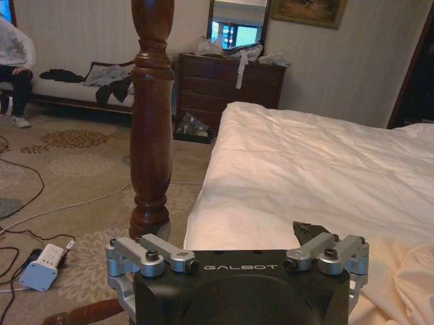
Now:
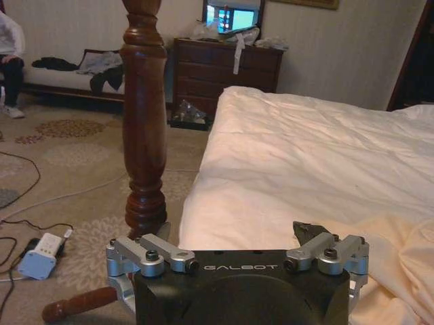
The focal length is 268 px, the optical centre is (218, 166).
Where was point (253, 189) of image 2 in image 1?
[256, 208]
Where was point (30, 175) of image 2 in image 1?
[34, 184]
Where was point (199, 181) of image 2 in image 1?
[203, 198]
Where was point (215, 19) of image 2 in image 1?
[219, 36]
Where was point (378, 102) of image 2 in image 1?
[379, 120]
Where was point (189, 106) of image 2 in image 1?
[192, 119]
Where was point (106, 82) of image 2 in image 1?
[112, 94]
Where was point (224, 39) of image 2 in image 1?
[228, 55]
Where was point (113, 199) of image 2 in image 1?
[115, 210]
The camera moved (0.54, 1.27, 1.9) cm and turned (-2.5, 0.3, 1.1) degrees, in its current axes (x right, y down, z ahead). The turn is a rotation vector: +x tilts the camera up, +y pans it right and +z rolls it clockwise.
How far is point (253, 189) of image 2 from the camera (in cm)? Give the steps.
Match in image 1: (256, 208)
Lens distortion: small
Corrected for the turn = (256, 208) rotated by (2.5, -0.3, -1.1) degrees = (255, 195)
Disparity in y = 195 - 189 = 6 px, too small to triangulate
Depth: about 45.8 cm
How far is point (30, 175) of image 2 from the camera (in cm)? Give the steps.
Match in image 1: (34, 184)
Lens distortion: small
Corrected for the turn = (34, 184) rotated by (2.5, -0.3, -1.1) degrees = (33, 176)
Disparity in x = 33 - 30 = 3 px, too small to triangulate
Depth: about 167.0 cm
